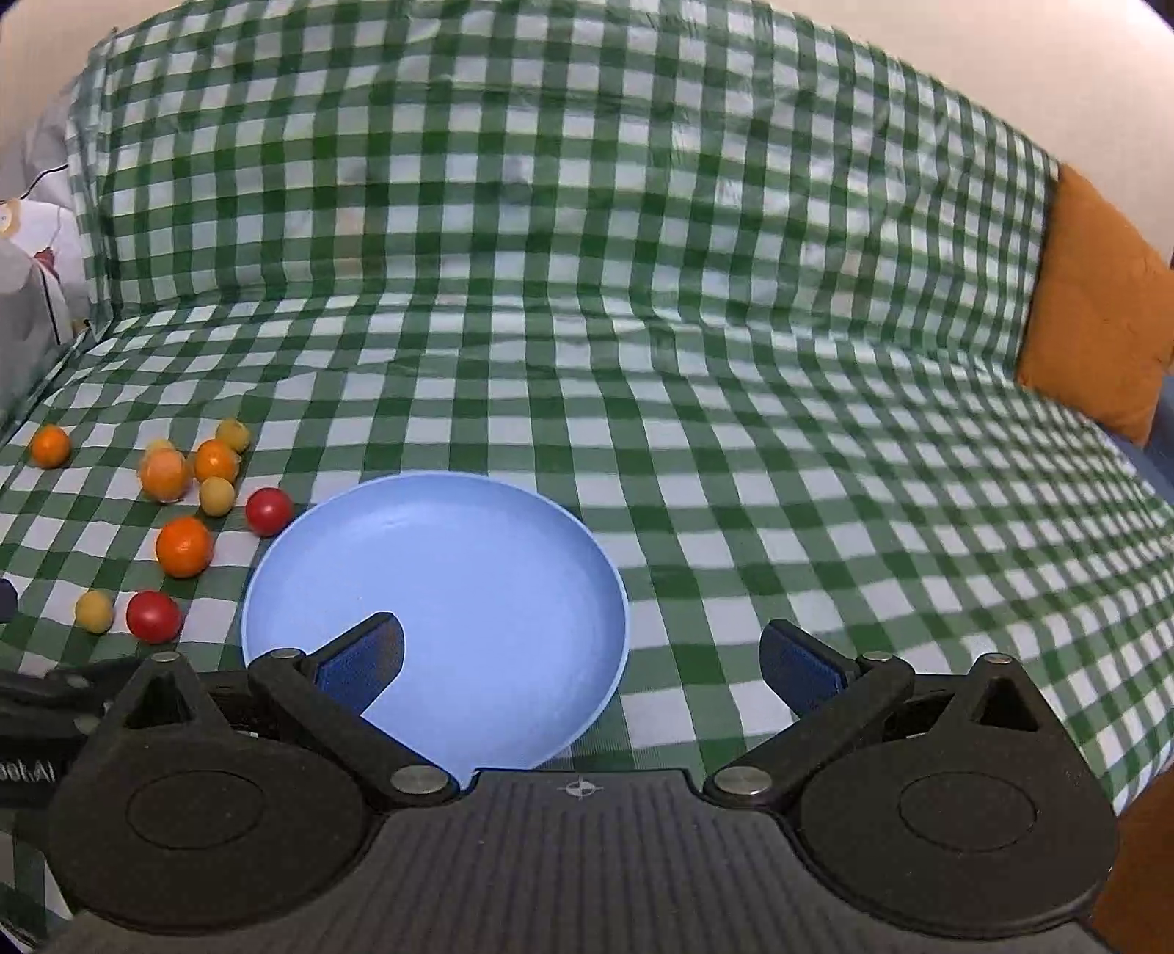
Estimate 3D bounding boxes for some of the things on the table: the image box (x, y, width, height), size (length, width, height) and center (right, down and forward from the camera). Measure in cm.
red fruit: [125, 591, 58, 53], [3.1, 2.4, 2.6], [-22.2, 7.5, 21.1] cm
orange fruit: [155, 516, 59, 62], [3.3, 3.0, 2.6], [-22.7, 4.2, 24.9] cm

